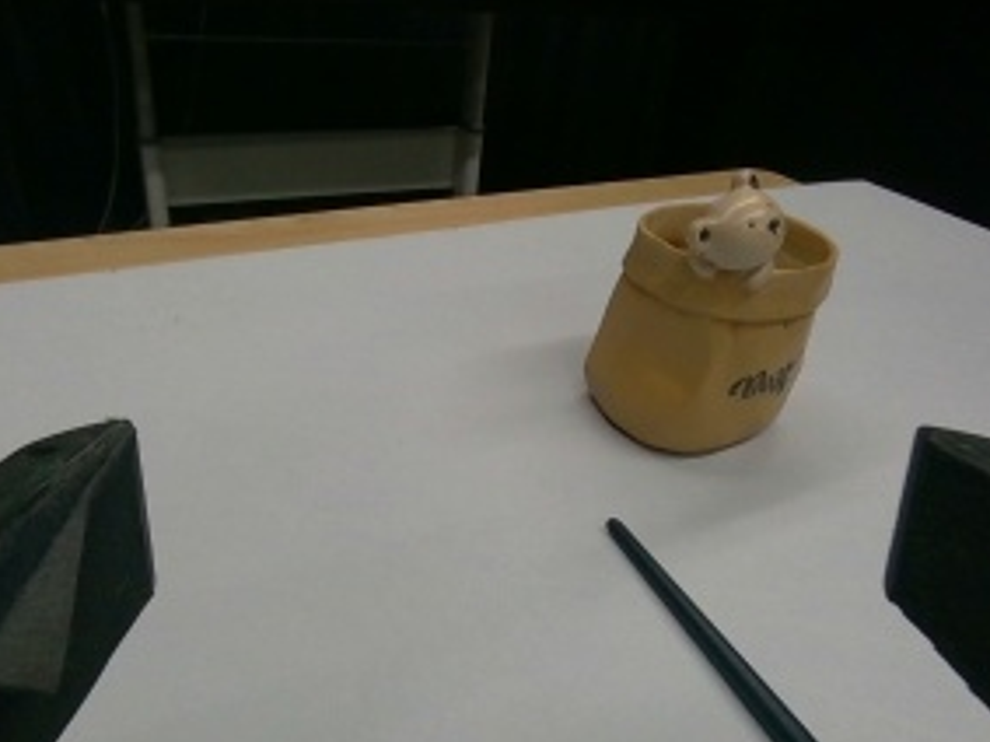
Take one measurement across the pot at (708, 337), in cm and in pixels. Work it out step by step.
True span ≈ 7.5 cm
Opposite edges: (619, 279), (806, 349)
Apparent span = √((806 - 619)² + (349 - 279)²) = 200 px
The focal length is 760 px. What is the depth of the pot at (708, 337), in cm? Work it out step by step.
Depth = focal length × true span / apparent span = 760 × 7.5 / 200 = 28.5 cm
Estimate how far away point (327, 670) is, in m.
0.204
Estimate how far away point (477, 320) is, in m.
0.379
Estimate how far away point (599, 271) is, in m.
0.439
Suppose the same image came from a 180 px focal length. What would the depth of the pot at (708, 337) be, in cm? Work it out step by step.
Depth = focal length × true span / apparent span = 180 × 7.5 / 200 = 6.8 cm
